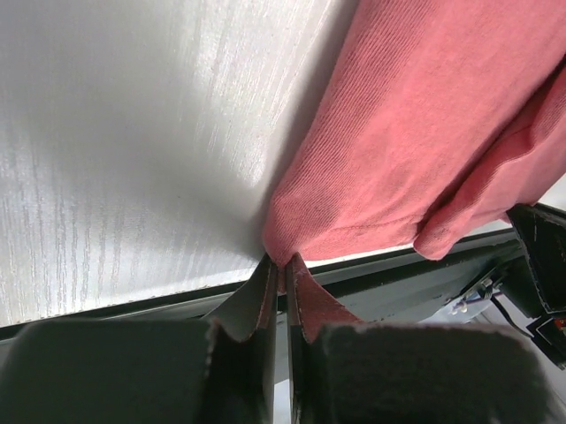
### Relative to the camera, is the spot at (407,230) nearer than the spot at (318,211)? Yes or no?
No.

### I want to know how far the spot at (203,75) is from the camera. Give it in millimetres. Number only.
74

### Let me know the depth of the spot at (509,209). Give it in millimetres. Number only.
250

